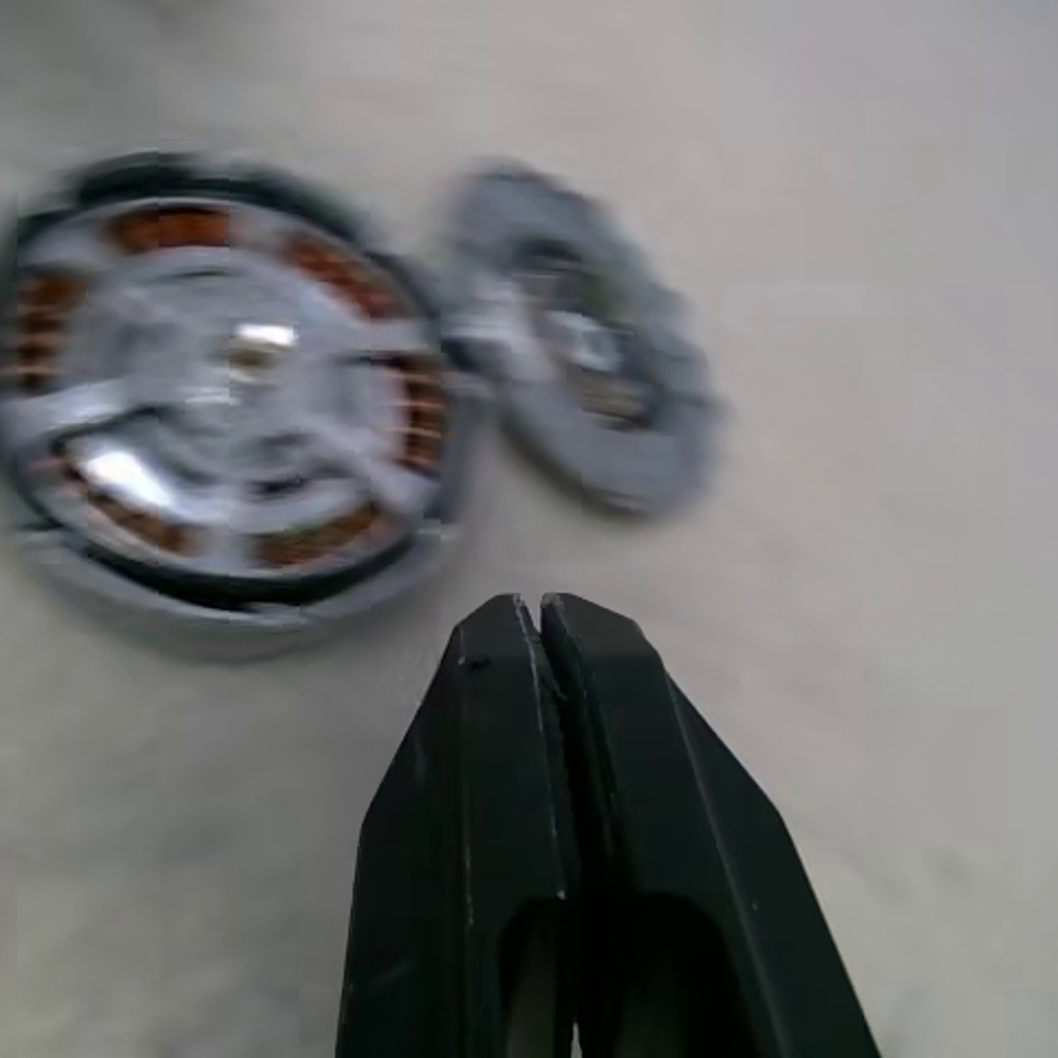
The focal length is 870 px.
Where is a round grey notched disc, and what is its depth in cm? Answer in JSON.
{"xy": [644, 468], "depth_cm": 20.7}
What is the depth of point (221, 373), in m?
0.15
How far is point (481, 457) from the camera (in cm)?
18.7
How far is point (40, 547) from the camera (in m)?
0.14
